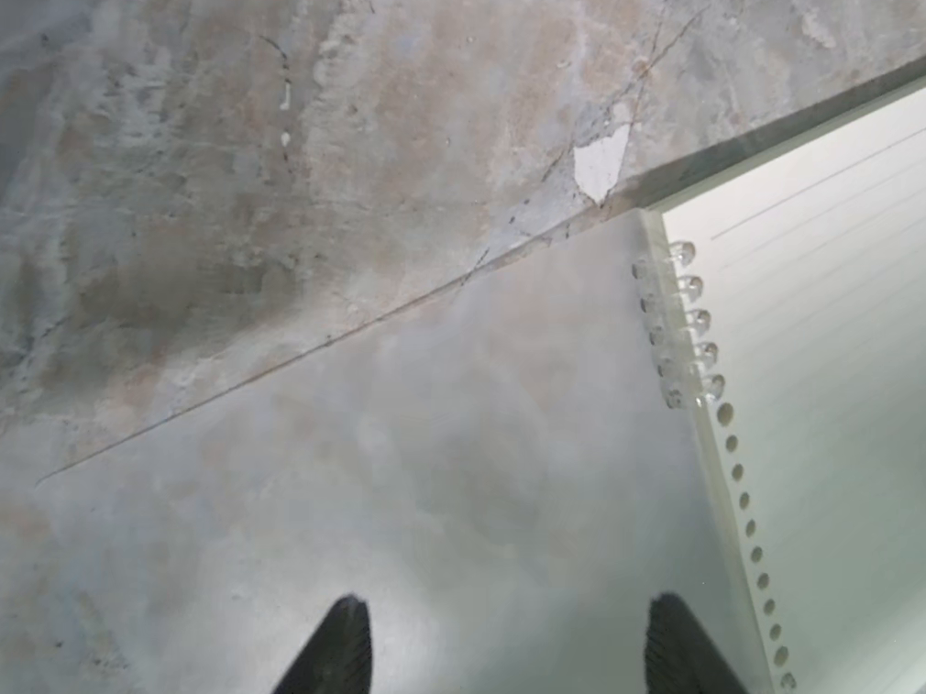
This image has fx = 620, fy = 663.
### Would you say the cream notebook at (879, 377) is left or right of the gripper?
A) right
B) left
A

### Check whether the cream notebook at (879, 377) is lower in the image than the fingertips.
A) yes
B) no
B

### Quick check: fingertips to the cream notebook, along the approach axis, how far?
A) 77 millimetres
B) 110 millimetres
B

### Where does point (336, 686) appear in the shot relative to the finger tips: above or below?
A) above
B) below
B

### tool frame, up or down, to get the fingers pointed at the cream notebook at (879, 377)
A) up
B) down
B

